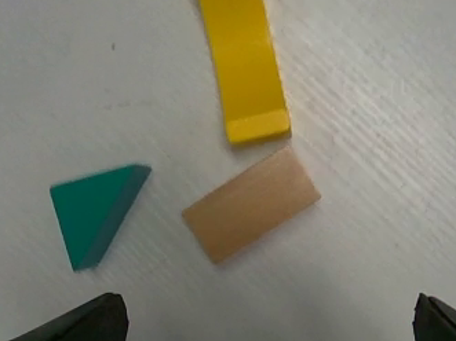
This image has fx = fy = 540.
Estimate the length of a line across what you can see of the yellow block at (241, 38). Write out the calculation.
Real size ≈ 2.4 cm
Edges: (210, 45), (268, 33)
Size in the image = √((268 − 210)² + (45 − 33)²) = 59 px
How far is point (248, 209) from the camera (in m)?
0.207
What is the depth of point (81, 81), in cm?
22.6
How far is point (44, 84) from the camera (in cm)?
22.6
